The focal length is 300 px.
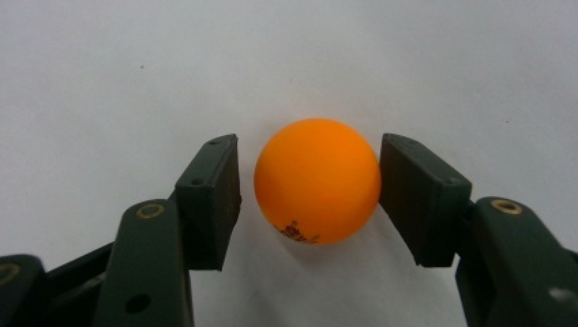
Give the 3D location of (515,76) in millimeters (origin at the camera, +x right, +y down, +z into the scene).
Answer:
(89, -34, 115)

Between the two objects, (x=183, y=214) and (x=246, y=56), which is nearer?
(x=183, y=214)

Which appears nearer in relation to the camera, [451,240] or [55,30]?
[451,240]

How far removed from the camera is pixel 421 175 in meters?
0.07

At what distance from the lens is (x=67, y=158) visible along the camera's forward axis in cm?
12.1

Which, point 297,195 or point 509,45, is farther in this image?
point 509,45

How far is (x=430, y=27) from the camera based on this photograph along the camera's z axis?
118mm

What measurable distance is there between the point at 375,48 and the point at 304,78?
0.03m

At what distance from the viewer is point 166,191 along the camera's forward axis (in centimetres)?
11.9

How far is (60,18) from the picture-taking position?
123 mm

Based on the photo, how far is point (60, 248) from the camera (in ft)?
0.39

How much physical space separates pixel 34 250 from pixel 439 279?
0.16m

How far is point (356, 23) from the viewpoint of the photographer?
0.390ft

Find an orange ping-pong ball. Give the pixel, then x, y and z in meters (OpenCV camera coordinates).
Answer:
(316, 181), at (0.007, 0.005, 0.078)

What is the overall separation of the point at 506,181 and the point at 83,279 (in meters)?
0.14

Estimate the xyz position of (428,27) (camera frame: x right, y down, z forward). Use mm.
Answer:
(56, -54, 118)

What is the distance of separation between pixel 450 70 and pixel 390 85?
24mm

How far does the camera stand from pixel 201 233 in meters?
0.07
